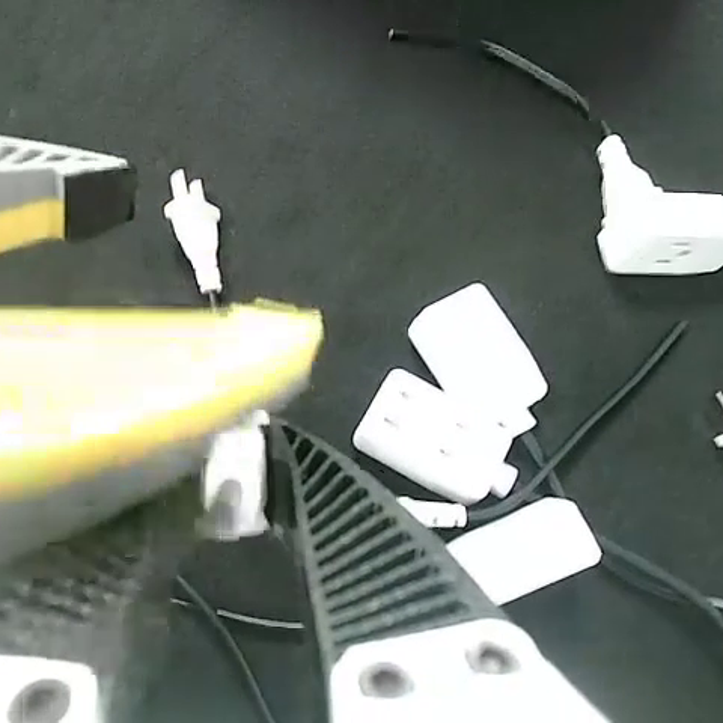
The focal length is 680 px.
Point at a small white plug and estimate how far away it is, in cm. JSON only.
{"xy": [192, 214], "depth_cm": 27.5}
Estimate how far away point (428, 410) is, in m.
0.237
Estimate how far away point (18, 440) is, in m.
0.075
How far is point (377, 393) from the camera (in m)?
0.262
